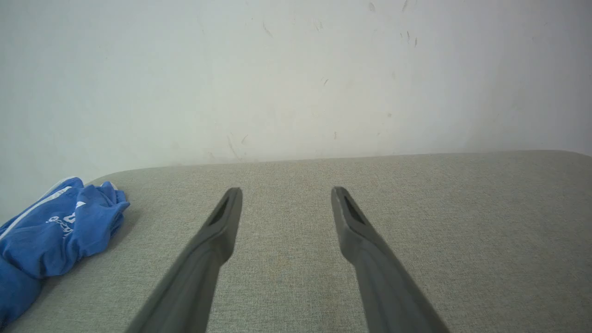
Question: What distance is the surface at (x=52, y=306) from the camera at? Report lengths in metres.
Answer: 0.231 metres

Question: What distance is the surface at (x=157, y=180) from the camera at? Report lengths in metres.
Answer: 0.425 metres

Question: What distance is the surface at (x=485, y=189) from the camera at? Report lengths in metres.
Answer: 0.311 metres

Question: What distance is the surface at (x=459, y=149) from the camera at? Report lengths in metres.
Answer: 0.598 metres

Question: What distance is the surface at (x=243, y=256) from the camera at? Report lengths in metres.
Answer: 0.256 metres

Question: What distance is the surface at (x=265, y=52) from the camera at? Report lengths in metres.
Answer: 0.446 metres

